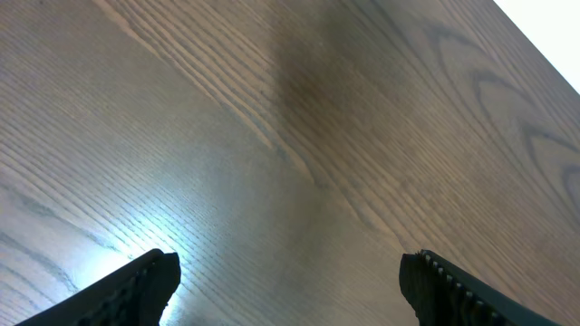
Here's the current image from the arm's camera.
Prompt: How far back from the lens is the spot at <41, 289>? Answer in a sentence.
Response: The spot at <41, 289> is at a depth of 29.9 cm.

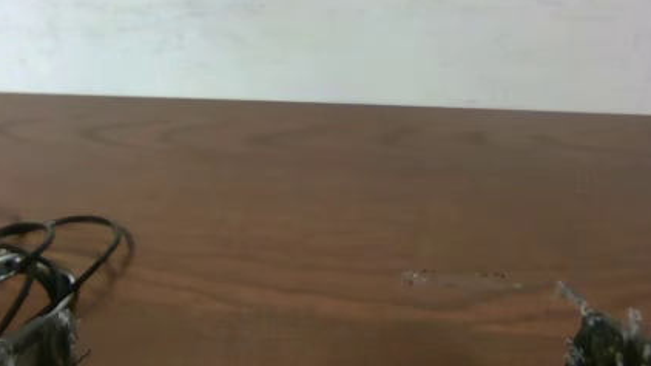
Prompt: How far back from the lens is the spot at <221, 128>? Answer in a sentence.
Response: The spot at <221, 128> is at a depth of 55.3 cm.

